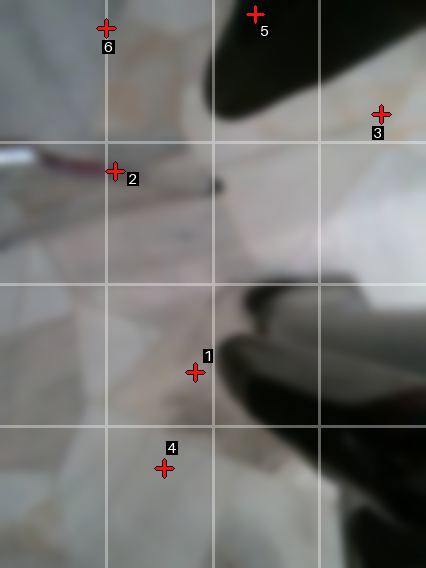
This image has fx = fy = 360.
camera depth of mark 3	63.1 cm
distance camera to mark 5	6.7 cm
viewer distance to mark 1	65.3 cm
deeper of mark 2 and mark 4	Mark 4
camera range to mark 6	63.8 cm
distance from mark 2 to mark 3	50.0 cm
